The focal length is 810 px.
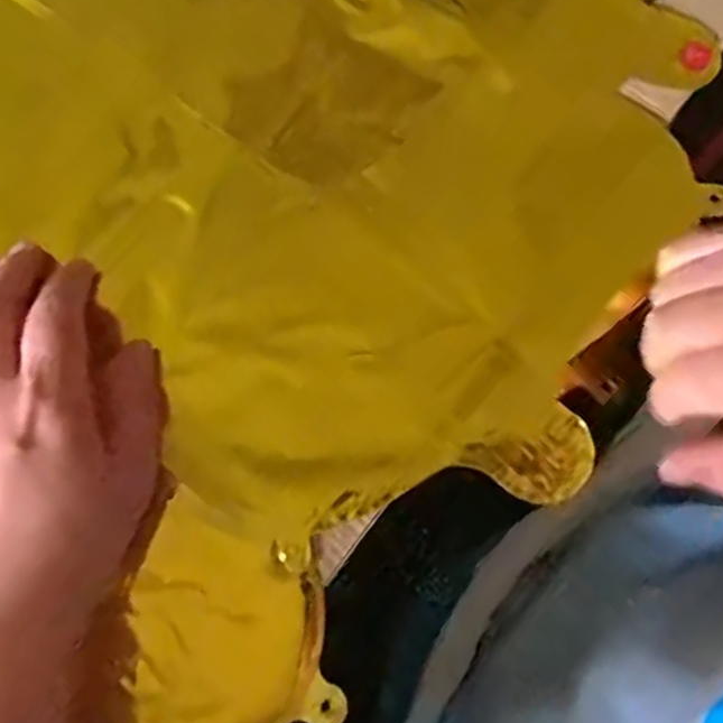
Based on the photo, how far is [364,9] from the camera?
37.1 centimetres

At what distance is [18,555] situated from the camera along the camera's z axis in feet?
0.89

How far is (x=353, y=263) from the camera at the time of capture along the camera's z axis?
34.1cm

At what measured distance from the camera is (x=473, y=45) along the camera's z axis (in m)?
0.37

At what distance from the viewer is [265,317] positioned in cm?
33.6

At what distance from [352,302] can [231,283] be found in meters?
0.05

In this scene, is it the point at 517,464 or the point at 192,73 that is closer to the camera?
the point at 517,464

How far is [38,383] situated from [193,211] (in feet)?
0.35

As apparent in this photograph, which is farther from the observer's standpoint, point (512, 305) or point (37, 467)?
point (512, 305)

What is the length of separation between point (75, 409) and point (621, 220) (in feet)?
0.78

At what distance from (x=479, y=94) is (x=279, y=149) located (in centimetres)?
9.5

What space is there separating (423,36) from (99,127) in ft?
0.51

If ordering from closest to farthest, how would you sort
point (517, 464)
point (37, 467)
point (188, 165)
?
point (37, 467)
point (517, 464)
point (188, 165)

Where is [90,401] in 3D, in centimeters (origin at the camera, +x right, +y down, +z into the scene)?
(-9.8, 1.4, 29.3)

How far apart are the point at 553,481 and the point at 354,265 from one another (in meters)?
0.12

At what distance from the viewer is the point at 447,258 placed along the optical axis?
0.35 m

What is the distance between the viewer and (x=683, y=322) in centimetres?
28.8

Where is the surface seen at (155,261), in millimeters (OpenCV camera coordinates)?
(-88, -43, 343)

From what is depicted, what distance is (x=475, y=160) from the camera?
1.171 feet

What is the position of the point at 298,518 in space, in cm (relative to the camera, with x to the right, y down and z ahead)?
(-2.4, 6.0, 31.8)

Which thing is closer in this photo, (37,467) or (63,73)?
(37,467)

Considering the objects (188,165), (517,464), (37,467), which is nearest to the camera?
(37,467)

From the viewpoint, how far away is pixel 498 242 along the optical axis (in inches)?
13.78
